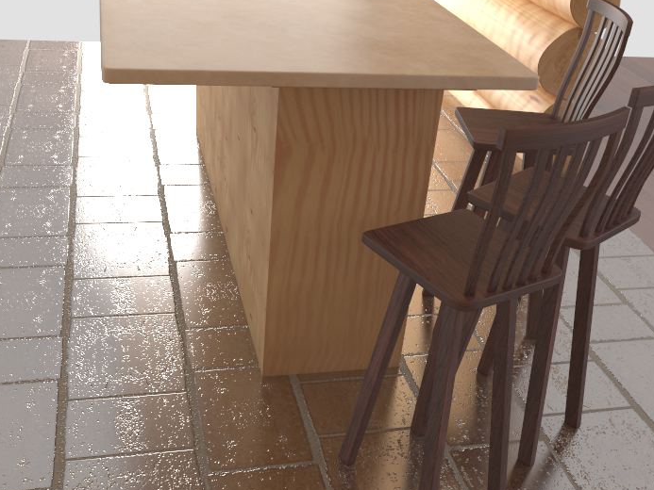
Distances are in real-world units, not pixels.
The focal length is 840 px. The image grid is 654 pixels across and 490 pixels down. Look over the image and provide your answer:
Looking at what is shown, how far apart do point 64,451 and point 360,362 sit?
1.12m

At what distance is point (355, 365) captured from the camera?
317 centimetres

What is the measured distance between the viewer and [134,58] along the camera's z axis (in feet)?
7.15

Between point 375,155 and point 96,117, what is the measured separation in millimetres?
3014

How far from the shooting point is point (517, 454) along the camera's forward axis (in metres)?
2.83

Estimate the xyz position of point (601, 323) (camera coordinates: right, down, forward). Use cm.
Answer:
(120, 34, 363)

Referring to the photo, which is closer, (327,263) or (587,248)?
(587,248)

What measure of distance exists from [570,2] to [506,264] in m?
2.81

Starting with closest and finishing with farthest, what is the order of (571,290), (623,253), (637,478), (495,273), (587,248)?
(495,273), (587,248), (637,478), (571,290), (623,253)

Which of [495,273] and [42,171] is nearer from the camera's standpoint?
[495,273]

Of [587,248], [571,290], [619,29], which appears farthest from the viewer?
[571,290]

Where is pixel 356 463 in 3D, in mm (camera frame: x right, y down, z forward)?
(96, 721, 2725)

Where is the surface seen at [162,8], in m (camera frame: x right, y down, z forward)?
(-0.51, -0.73, 2.66)

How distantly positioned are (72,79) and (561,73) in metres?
3.26

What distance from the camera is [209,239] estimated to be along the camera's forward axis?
13.1ft

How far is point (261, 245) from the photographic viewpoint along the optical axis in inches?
118

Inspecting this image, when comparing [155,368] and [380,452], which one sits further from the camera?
[155,368]

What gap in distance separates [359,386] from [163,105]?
311cm

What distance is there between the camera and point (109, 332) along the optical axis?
326 centimetres

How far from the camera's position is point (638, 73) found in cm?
733

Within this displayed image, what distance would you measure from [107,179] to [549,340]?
107 inches

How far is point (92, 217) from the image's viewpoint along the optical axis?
4097mm

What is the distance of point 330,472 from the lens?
2677 mm
